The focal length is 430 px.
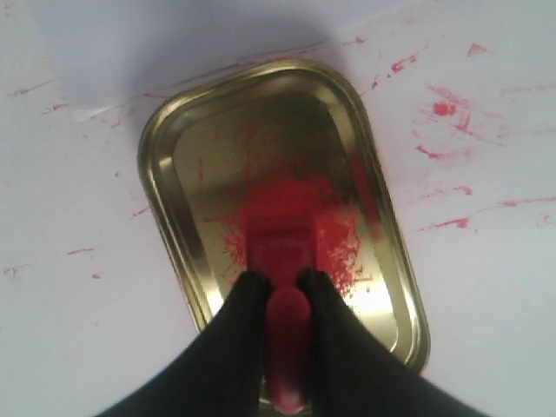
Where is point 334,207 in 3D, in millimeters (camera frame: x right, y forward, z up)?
(22, 163, -7)

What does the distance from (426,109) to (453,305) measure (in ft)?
0.256

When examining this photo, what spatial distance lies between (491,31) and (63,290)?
7.64 inches

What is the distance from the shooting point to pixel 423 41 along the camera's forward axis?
0.153m

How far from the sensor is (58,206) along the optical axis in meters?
0.175

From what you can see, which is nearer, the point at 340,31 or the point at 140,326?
the point at 340,31

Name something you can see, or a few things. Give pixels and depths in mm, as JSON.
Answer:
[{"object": "lid floor", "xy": [261, 156], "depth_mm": 163}, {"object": "paper", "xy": [131, 44], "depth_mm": 160}, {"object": "red stamp", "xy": [282, 255], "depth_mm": 117}]

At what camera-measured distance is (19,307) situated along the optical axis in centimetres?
18.6

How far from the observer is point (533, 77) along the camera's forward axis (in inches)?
6.01

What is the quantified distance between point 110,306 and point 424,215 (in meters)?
0.133

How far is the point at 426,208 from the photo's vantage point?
16.5cm

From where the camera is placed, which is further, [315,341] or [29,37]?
[29,37]

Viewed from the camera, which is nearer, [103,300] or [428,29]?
[428,29]

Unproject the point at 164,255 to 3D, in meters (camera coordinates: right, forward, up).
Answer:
(-0.046, 0.175, -0.027)

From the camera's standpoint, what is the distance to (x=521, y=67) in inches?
6.00

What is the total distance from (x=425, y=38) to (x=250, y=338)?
122 mm

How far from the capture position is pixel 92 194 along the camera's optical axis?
17.3cm

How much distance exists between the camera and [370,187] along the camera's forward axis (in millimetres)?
162
